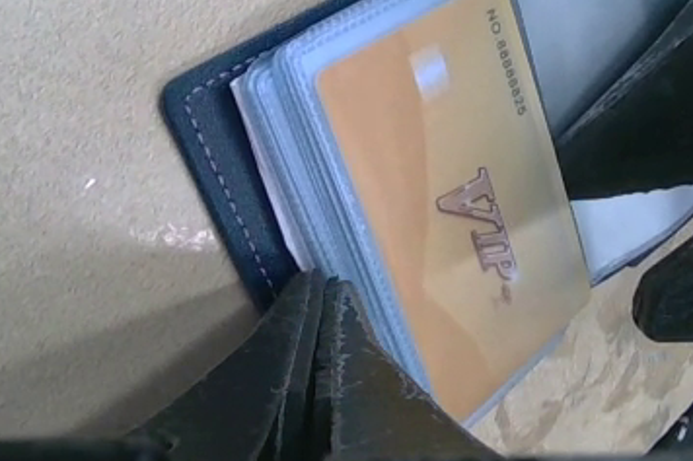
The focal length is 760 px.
Fingertips to the card holder near (199, 104): how far? Answer: 4.4 centimetres
How far away from the fingertips is the gold credit card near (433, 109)? Answer: 4.3 centimetres
